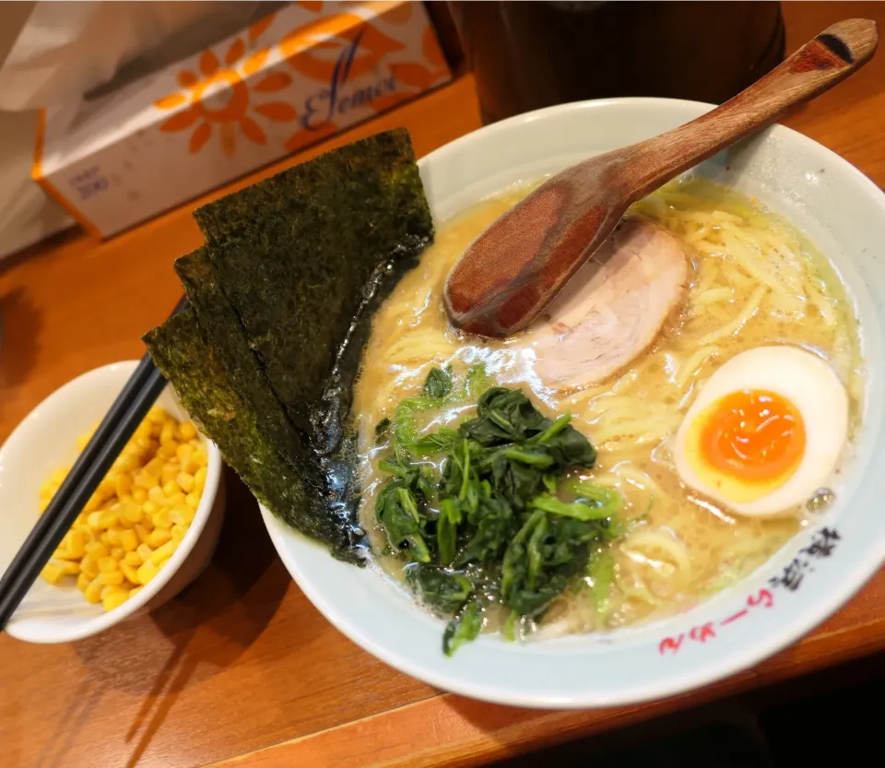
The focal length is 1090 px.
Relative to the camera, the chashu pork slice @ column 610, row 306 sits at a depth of 14.2 inches.
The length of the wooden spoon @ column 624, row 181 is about 6.4 inches.
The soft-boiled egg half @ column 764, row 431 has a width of 1.8 inches.
